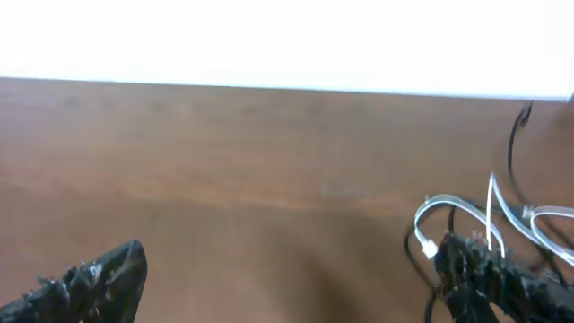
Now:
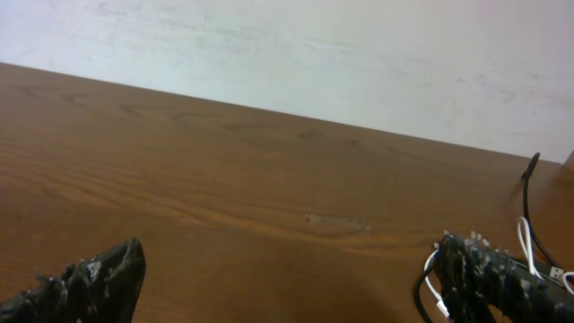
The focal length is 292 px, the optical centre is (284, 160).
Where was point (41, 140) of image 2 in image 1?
[95, 149]
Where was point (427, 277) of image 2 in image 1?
[416, 229]
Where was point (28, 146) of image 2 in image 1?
[87, 157]
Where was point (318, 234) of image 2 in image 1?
[329, 202]
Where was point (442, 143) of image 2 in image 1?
[443, 96]
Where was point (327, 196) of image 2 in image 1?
[335, 167]
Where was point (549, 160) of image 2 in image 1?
[552, 100]
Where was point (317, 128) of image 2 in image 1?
[323, 99]
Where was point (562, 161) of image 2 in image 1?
[567, 99]
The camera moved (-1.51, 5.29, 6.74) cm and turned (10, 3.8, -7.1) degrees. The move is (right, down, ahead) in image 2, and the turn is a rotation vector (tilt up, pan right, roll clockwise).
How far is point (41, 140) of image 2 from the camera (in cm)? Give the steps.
In image 1: (95, 149)
Lens distortion: small
Without the rotation = (95, 149) rotated by (-10, -3.8, 7.1) degrees = (66, 175)
Shift in y = 175 - 140 = 35 px
Pixels from centre = 175 - 160 = 15 px
Depth = (focal length * move down - pixels from centre * move ahead) / shift = (292 * 5.29 - 15 * 6.74) / 35 = (1544.68 - 101.1) / 35 = 1443.58 / 35 = 41.2 cm
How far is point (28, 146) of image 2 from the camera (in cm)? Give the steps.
In image 1: (87, 157)
Lens distortion: small
Without the rotation = (87, 157) rotated by (-10, -3.8, 7.1) degrees = (55, 182)
Shift in y = 182 - 146 = 36 px
Pixels from centre = 182 - 160 = 22 px
Depth = (focal length * move down - pixels from centre * move ahead) / shift = (292 * 5.29 - 22 * 6.74) / 36 = (1544.68 - 148.28) / 36 = 1396.4 / 36 = 38.8 cm
